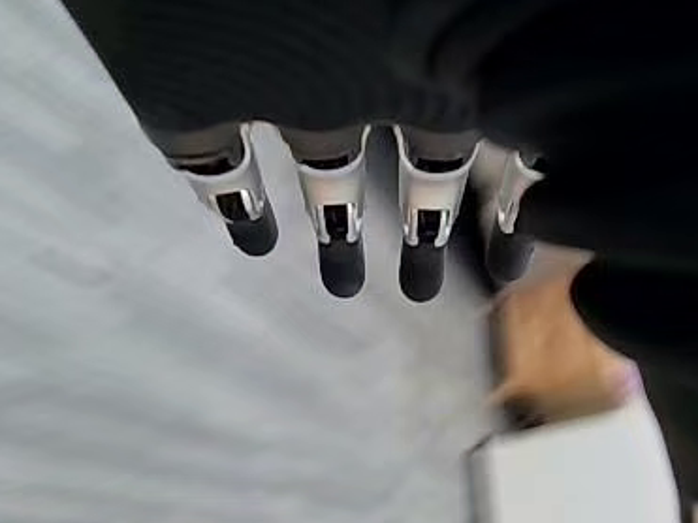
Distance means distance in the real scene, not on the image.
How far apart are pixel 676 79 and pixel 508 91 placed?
0.015 meters

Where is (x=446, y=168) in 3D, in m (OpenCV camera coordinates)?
(0.021, -0.020, 0.130)

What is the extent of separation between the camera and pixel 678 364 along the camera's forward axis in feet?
0.196

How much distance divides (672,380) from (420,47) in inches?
1.77

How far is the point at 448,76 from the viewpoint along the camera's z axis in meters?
0.064

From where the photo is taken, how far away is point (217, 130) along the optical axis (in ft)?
0.304

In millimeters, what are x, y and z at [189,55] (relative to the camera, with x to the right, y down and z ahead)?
(-18, -22, 72)

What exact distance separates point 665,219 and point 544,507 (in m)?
1.522

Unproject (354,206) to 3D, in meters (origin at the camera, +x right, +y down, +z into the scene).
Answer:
(0.002, -0.014, 0.154)

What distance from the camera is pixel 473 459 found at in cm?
130.2

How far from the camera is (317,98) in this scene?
7.6 cm

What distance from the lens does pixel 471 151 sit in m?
0.121

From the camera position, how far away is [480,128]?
0.066m

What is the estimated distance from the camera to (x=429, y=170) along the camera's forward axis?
132 mm

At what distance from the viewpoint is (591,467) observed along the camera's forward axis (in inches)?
53.43
